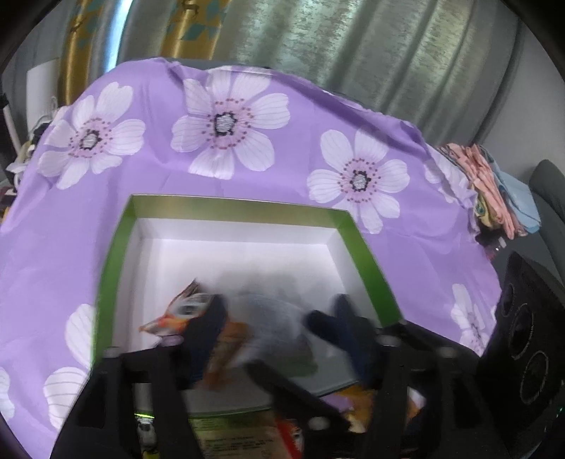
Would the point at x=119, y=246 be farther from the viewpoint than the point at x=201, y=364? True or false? True.
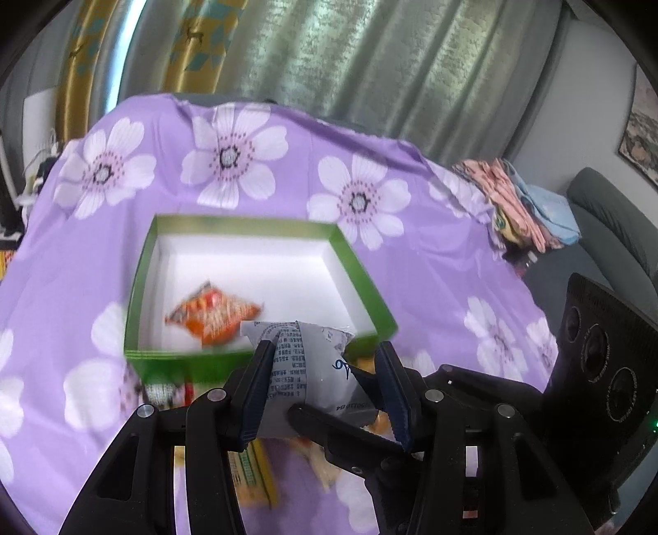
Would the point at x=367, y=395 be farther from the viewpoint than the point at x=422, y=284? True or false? False.
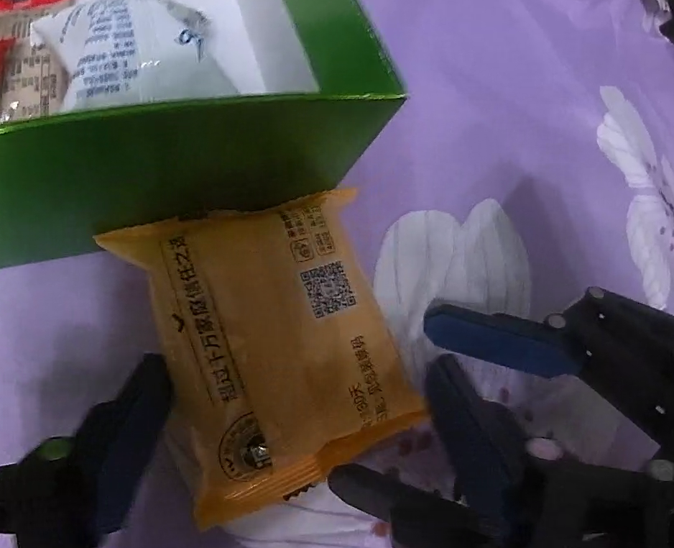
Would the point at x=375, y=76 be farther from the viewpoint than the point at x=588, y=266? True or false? False.
